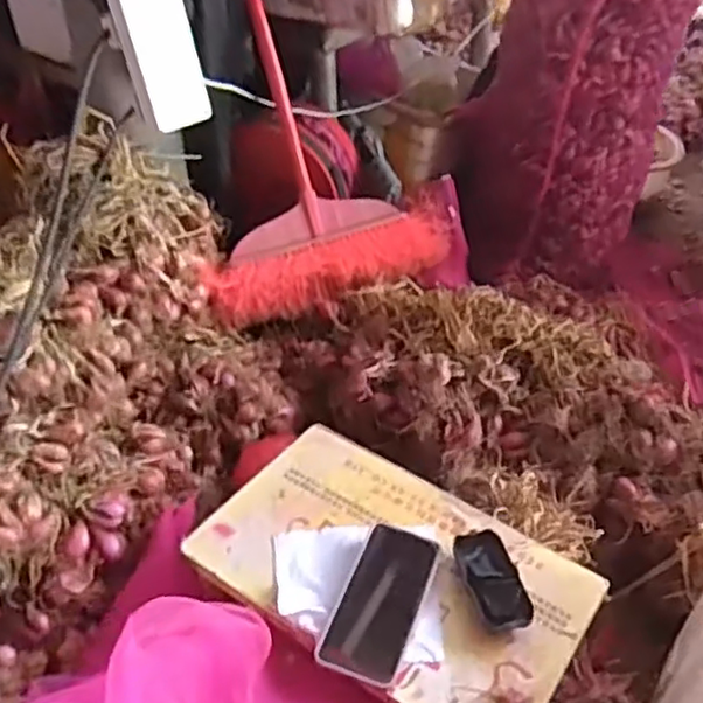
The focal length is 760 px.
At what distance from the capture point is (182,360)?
102.0 cm

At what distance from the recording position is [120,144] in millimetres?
1060

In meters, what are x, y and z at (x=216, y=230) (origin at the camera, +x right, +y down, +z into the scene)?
(-0.202, -0.181, 1.160)

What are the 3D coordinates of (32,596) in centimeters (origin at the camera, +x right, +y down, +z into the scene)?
(-33.6, 25.9, 81.2)

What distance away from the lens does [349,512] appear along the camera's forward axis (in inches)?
32.59

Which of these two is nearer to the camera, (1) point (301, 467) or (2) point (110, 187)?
(1) point (301, 467)

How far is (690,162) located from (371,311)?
4.973 ft

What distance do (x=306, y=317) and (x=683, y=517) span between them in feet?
1.926

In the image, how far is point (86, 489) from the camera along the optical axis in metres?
0.853

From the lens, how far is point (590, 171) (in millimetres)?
1363

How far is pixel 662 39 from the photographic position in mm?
1256

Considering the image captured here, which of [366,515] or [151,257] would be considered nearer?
[366,515]

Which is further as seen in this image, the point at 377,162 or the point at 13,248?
the point at 377,162

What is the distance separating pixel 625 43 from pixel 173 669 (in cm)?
117.1

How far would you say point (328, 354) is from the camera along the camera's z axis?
43.80 inches

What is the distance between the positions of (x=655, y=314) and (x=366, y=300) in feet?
2.345

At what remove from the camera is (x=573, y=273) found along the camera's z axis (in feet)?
4.914

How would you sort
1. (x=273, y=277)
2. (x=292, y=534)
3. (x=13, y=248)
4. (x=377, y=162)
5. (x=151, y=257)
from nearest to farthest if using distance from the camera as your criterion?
1. (x=292, y=534)
2. (x=13, y=248)
3. (x=151, y=257)
4. (x=273, y=277)
5. (x=377, y=162)

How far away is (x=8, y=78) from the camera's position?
2.148 meters

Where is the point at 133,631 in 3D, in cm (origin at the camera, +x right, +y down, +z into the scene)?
(-17.1, 22.0, 59.8)

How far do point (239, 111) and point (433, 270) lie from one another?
1.327 ft

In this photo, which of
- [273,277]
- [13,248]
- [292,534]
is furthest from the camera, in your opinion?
[273,277]

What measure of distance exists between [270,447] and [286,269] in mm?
306
